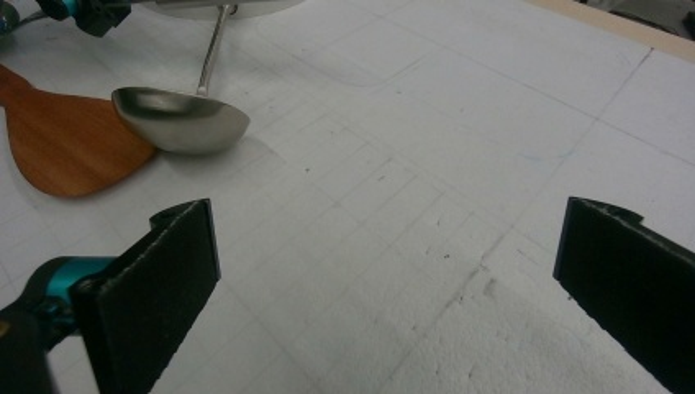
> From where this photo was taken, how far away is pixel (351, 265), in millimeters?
Around 177 mm.
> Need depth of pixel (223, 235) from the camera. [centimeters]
It's about 18.6 cm away.
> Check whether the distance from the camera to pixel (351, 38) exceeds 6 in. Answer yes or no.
Yes.
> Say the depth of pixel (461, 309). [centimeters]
Estimated at 16.5 cm.
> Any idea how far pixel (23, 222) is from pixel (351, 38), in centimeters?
About 25.9 cm.
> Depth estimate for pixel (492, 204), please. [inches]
Depth: 7.9 in.
